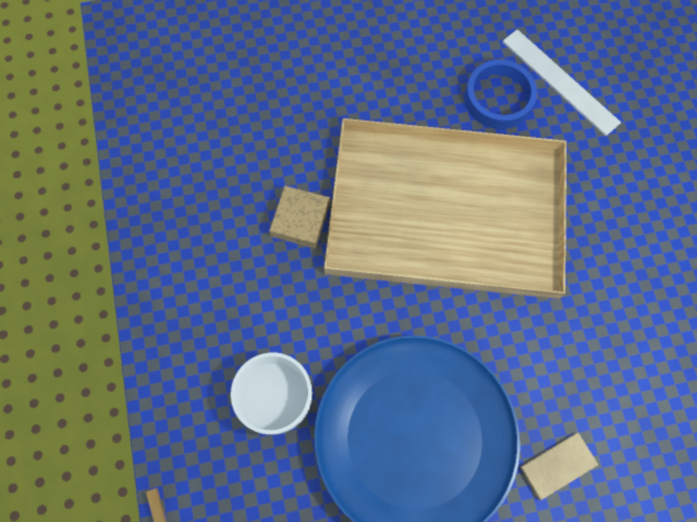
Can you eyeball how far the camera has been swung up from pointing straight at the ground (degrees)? approx. 18 deg
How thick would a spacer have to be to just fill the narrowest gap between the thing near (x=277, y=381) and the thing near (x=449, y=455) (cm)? approx. 1.0 cm
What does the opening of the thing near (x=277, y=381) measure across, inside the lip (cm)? approx. 8.1 cm
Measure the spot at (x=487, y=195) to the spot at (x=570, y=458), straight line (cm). approx. 33.1 cm
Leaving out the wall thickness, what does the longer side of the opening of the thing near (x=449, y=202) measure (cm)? approx. 28.3 cm
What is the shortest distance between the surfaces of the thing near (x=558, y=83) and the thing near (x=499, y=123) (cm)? approx. 2.3 cm
